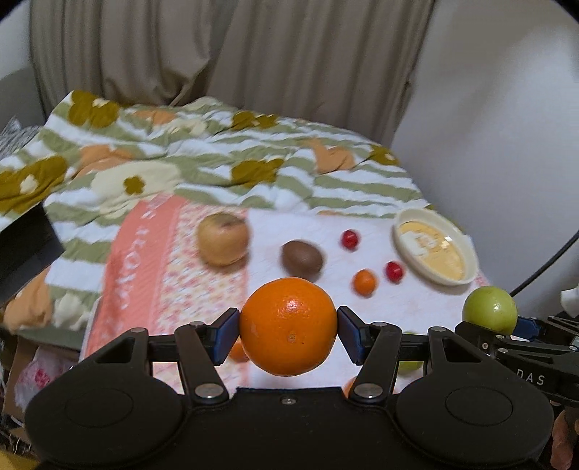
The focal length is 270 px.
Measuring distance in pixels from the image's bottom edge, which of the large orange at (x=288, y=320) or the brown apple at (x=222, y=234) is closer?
the large orange
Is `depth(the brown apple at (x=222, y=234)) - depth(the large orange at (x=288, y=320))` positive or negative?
positive
